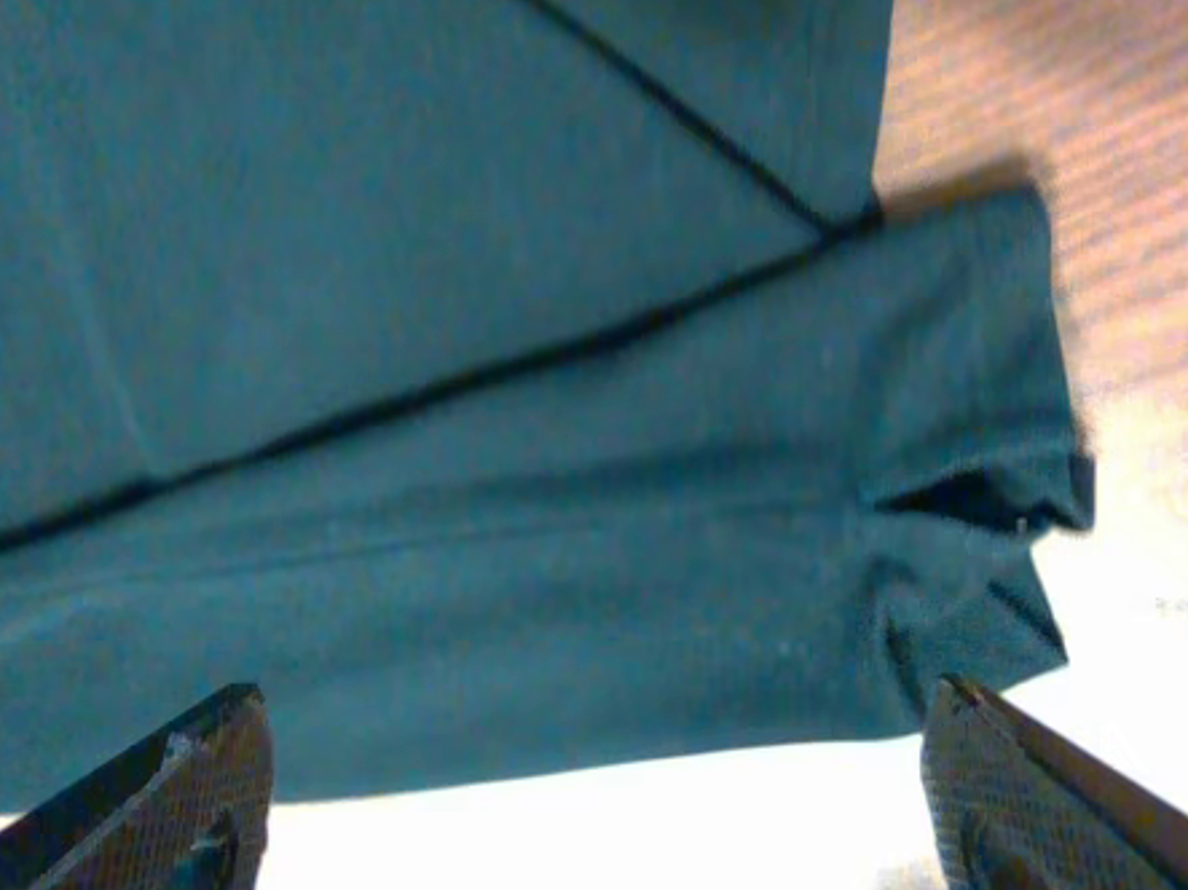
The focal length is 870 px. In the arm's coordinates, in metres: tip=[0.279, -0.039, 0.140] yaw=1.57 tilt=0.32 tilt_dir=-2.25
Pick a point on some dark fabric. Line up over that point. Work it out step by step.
Dark fabric: at (368, 253)
Where the gripper would land: (733, 437)
Error right in the picture ~ -0.107 m
Error up in the picture ~ 0.048 m
Picture right, in the arm's axes = (cos(yaw), sin(yaw)) = (cos(1.57), sin(1.57)) = (0.001, 1.000)
Picture up, in the arm's axes = (-sin(yaw), cos(yaw)) = (-1.000, 0.001)
Move = error right * picture right + error up * picture up = -0.107 * (0.001, 1.000) + 0.048 * (-1.000, 0.001) = (-0.048, -0.107) m
Target = tip + move = (0.279, -0.039) + (-0.048, -0.107) = (0.231, -0.146) m
Length of the move = sqrt((-0.048)**2 + (-0.107)**2) = 0.117 m
Lined up before moving (within 0.02 m)? 0.117 >= 0.02, so no
